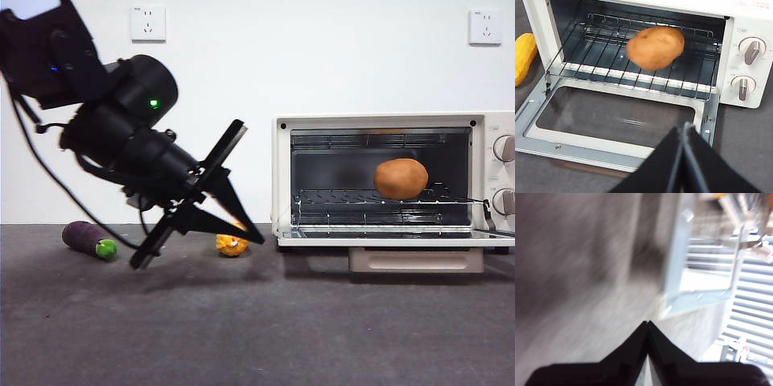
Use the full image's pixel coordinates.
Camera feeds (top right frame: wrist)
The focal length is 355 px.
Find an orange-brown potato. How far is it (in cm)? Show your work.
Position in the image: (655, 47)
Edge pixels: (627, 56), (684, 39)
Span in pixels = sqrt((684 - 627)^2 + (56 - 39)^2) = 59 px
Physical span ≈ 8.8 cm
Depth = focal length * physical span / span in pixels = 355 * 8.8 / 59 = 52.9 cm
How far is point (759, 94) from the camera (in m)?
0.55
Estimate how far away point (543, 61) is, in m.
0.58
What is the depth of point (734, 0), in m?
0.48
